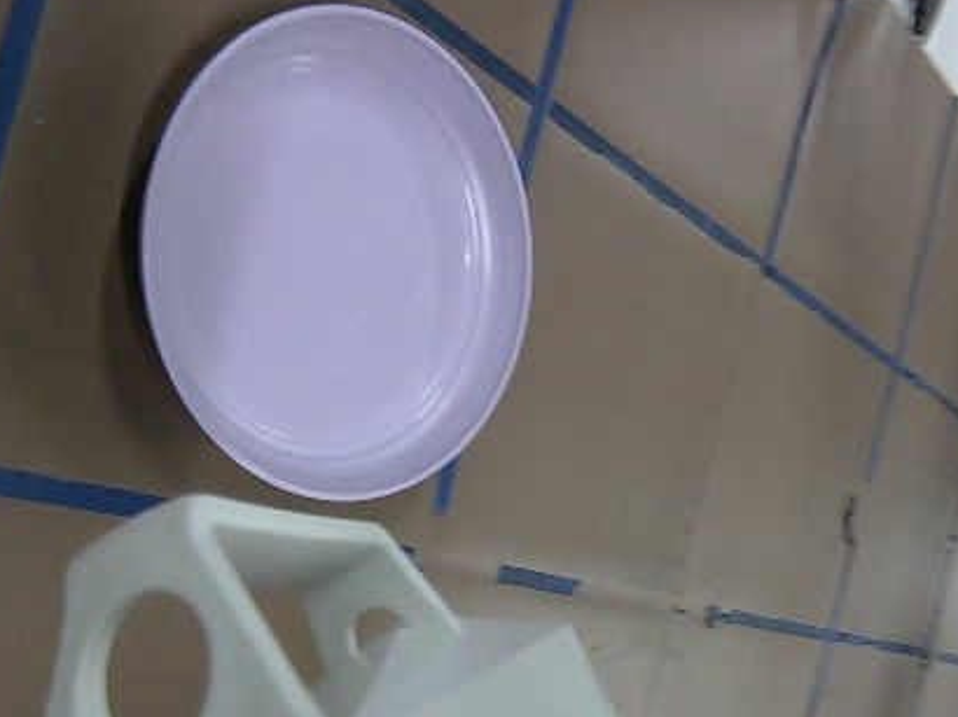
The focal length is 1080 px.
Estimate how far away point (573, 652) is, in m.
0.19
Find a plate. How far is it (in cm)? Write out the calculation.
Location: (335, 227)
Edges: (335, 5), (335, 498)
Span in the image = 498 - 5 = 493 px
Actual span ≈ 19.4 cm
Depth = focal length · actual span / span in the image = 1080 · 19.4 / 493 = 42.5 cm
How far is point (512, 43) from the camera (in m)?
0.52
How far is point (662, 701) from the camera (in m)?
0.72
